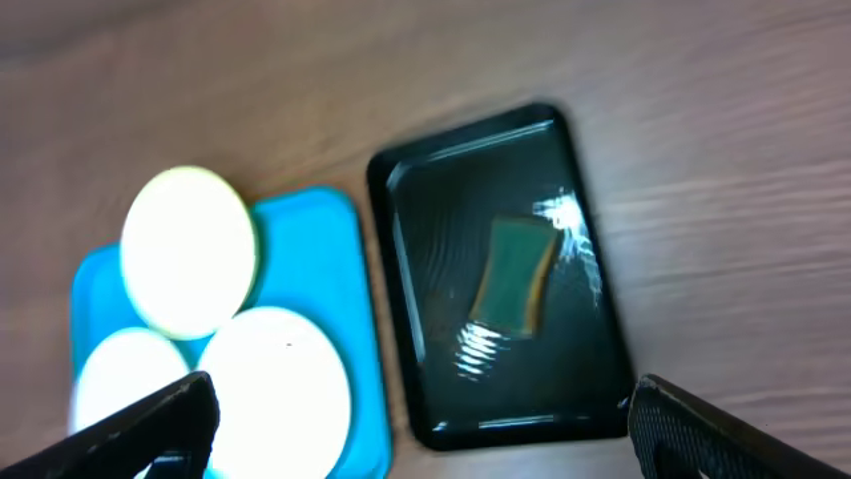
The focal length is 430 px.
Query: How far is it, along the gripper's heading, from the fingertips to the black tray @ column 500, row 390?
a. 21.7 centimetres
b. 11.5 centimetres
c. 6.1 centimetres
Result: a
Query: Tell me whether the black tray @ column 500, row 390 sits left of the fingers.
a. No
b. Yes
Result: a
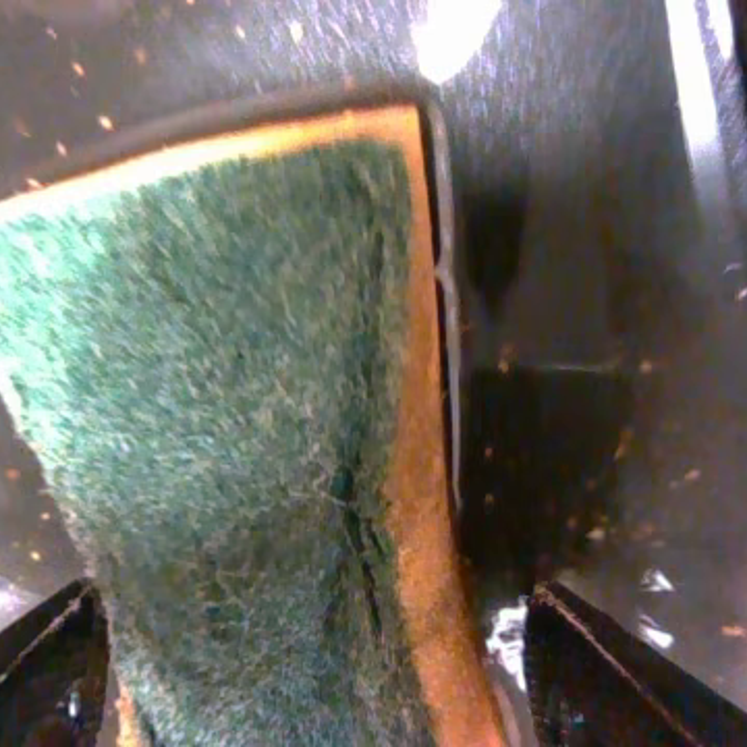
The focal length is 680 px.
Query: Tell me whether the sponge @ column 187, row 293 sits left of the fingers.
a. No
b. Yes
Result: b
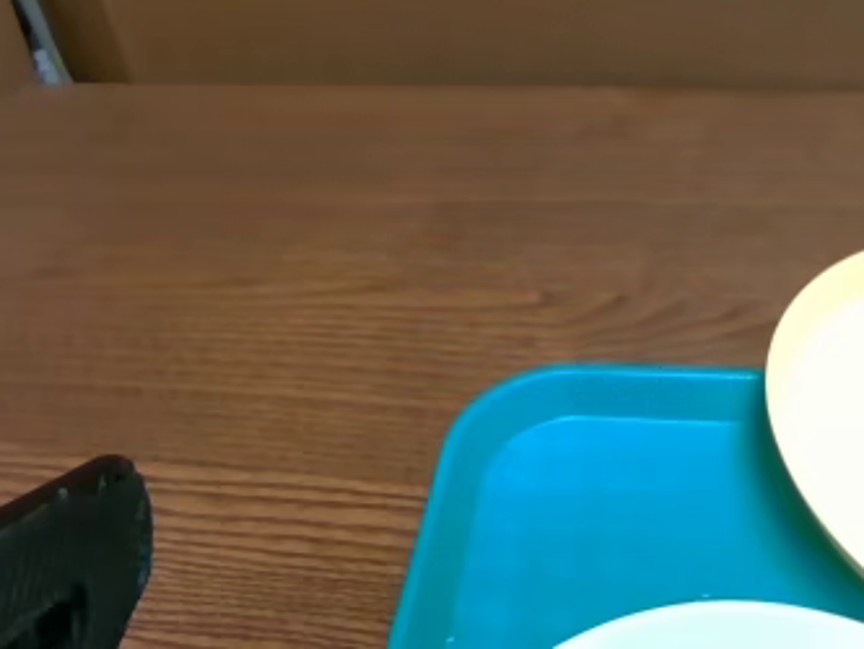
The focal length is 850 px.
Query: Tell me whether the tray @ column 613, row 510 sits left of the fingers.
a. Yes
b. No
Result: b
